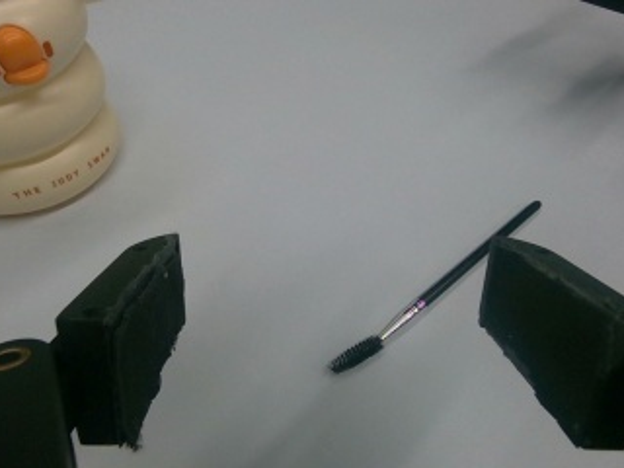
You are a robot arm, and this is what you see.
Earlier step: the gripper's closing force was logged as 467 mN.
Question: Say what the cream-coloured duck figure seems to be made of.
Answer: It seems to be made of smooth, hard plastic or a similar moulded material.

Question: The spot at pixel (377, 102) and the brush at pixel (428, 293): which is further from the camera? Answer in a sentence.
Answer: Depth comparison of the spot at pixel (377, 102) and the brush at pixel (428, 293): the farther is the spot at pixel (377, 102).

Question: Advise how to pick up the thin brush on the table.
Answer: Grip it gently by the middle of its handle and avoid squashing the bristles.

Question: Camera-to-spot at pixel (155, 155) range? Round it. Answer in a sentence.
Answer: Measured from the camera, the spot at pixel (155, 155) is 0.26 metres away.

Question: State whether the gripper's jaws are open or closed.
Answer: The gripper's jaws are open, with a wide gap between them.

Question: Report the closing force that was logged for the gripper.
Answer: The logged closing force was 467 mN.

